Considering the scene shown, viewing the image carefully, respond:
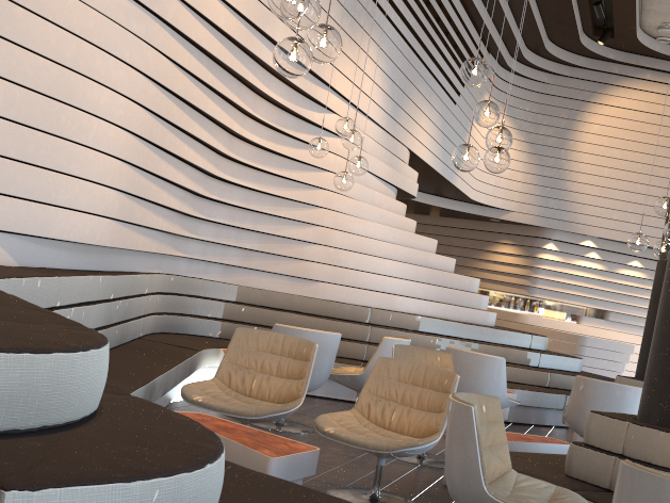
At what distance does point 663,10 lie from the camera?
1464 centimetres

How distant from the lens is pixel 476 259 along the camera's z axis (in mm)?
18321

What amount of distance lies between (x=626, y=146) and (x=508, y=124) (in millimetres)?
2175

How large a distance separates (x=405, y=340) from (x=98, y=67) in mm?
3386

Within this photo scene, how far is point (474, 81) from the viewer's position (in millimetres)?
5422

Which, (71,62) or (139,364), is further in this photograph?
(139,364)

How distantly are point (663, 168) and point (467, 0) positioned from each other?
5.66m

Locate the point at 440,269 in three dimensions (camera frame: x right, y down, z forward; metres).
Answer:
(1.22, 0.20, 10.82)

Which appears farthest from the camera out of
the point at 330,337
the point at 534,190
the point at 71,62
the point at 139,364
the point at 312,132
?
the point at 534,190

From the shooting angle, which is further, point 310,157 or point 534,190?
point 534,190

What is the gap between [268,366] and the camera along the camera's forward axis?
5629 millimetres

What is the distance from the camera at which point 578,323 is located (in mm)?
17791

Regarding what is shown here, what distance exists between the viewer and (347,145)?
24.9 feet

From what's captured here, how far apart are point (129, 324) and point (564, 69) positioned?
463 inches

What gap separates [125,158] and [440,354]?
263 centimetres

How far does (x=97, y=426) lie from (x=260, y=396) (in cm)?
345

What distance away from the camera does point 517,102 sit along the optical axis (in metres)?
16.8

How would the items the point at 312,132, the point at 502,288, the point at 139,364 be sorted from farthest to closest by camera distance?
the point at 502,288
the point at 312,132
the point at 139,364

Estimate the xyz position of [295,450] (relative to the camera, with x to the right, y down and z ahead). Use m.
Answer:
(-0.18, 0.89, 4.17)

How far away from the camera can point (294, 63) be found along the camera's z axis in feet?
13.0

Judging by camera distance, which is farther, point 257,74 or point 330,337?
point 257,74

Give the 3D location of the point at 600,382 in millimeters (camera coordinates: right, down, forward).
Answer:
(1969, 965, 6812)

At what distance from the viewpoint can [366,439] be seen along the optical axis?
187 inches
